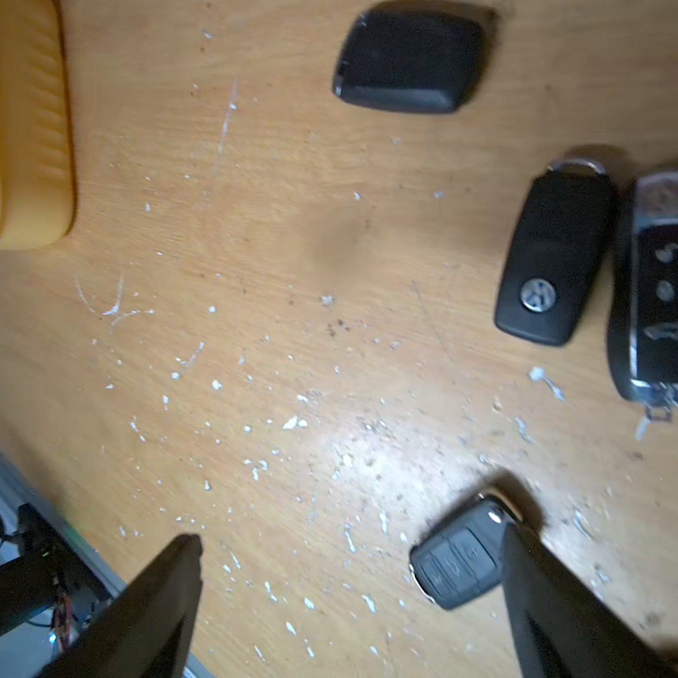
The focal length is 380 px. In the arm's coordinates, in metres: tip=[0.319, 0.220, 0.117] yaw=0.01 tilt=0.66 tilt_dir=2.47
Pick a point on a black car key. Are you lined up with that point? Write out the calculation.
Black car key: pixel (567, 217)
Where the gripper would land, going straight down: (459, 430)
Gap right in the image: about 0.043 m
Gap up in the image: about 0.091 m
Image right, in the arm's axes = (cos(yaw), sin(yaw)) = (cos(0.01), sin(0.01)) = (1.000, 0.010)
Image up, in the arm's axes = (-sin(yaw), cos(yaw)) = (-0.010, 1.000)
Move = gap right * image right + gap up * image up = 0.043 * (1.000, 0.010) + 0.091 * (-0.010, 1.000) = (0.042, 0.091) m
Target = tip + move = (0.319, 0.220) + (0.042, 0.091) = (0.361, 0.311) m
Length of the move = sqrt(0.042^2 + 0.091^2) = 0.100 m
Lined up (within 0.02 m)? 0.100 >= 0.02, so no
